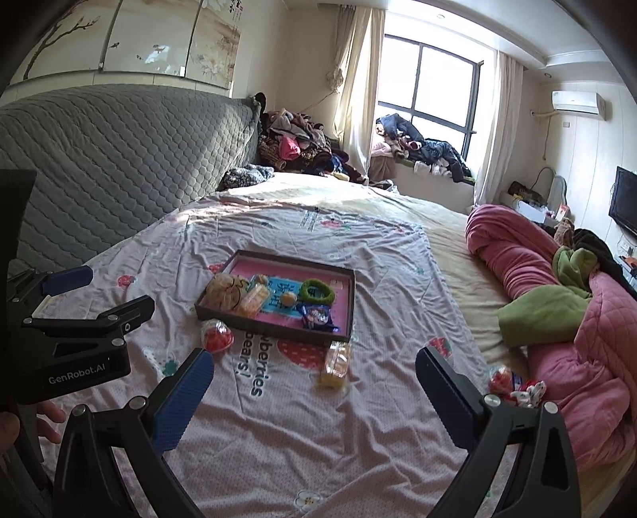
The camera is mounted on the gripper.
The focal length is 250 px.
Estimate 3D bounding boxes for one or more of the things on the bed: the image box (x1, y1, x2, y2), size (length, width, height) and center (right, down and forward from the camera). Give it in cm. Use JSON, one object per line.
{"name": "yellow wrapped snack", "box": [319, 341, 351, 388], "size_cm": [8.0, 3.9, 1.8], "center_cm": [3.0, 16.7, 37.0]}
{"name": "yellow wrapped snack", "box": [235, 283, 271, 318], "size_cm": [8.4, 3.7, 2.1], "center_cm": [-12.6, 8.4, 47.0]}

